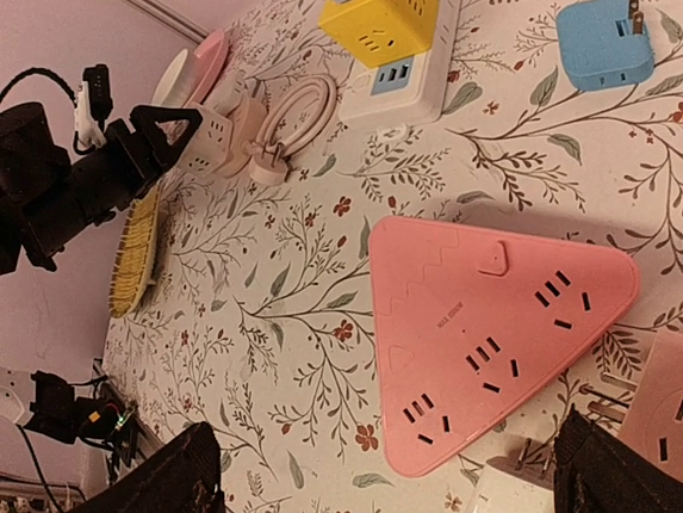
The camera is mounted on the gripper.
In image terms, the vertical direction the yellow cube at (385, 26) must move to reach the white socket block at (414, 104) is down.
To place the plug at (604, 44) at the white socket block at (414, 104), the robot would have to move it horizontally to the left in the image.
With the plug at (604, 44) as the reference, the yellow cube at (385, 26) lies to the left in the picture.
